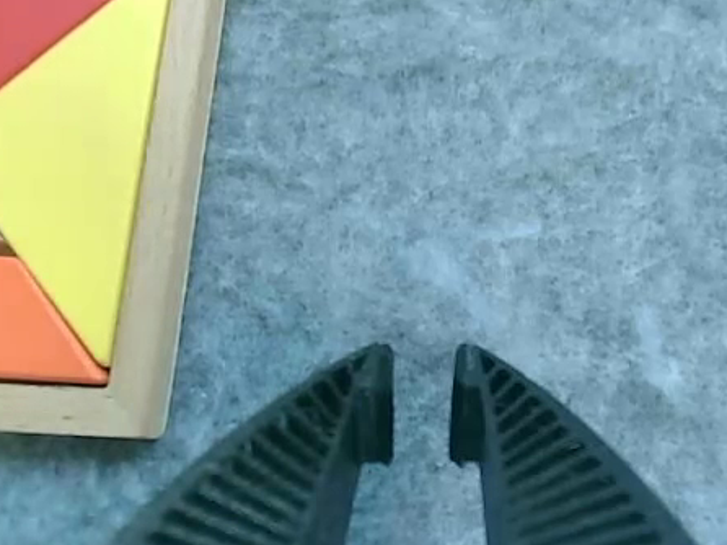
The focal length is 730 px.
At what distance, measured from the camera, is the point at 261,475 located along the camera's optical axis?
9.6 centimetres

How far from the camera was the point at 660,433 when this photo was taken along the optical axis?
14.0cm

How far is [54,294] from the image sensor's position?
16.0cm

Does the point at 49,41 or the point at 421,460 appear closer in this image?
the point at 421,460

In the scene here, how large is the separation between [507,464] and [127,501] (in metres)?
0.090

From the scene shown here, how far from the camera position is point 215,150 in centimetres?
17.2

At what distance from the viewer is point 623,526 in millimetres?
88

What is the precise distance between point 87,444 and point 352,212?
7.3 centimetres

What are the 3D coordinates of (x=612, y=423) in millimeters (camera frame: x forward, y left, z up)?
(142, -49, -30)

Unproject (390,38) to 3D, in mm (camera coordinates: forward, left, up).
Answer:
(170, -6, 55)

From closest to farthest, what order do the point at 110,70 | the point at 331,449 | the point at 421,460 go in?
the point at 331,449 < the point at 421,460 < the point at 110,70

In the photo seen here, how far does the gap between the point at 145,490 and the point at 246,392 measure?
0.090 feet

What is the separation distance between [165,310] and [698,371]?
0.356ft

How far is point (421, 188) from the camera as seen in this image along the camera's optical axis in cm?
16.0

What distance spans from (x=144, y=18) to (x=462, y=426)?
120 millimetres

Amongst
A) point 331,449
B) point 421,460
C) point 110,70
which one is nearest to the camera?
point 331,449

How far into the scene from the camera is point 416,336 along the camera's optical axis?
0.153 meters

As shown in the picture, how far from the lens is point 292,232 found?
16.4 centimetres

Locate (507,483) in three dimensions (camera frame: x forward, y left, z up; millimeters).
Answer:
(97, -19, -28)

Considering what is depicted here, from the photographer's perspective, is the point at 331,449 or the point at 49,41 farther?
the point at 49,41

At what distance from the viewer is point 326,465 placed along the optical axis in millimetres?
98

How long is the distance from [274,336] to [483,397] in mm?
59
